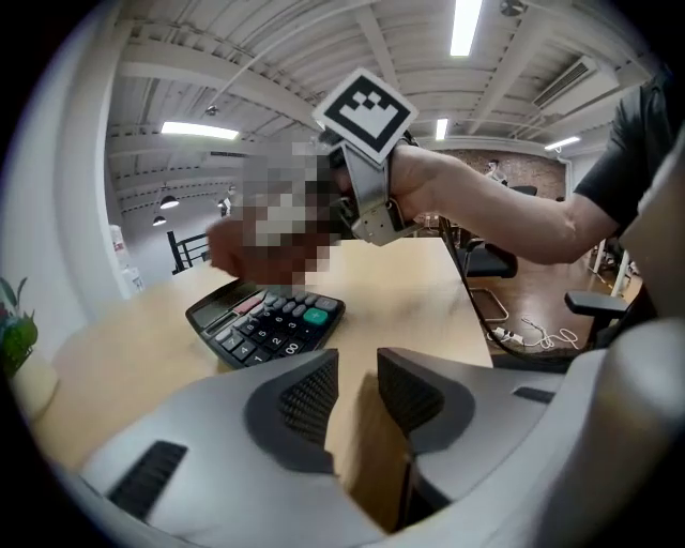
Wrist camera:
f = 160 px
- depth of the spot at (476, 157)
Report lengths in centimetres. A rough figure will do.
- Looks like 326 cm.
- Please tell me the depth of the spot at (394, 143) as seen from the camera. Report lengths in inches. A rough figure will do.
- Depth: 4 in.
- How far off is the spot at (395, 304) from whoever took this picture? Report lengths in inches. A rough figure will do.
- About 8 in from the camera.
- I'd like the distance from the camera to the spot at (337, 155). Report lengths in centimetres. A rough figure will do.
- The camera is 10 cm from the spot at (337, 155).
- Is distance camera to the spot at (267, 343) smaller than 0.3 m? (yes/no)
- Yes
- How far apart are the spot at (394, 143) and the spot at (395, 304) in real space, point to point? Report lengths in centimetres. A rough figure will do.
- About 17 cm apart.
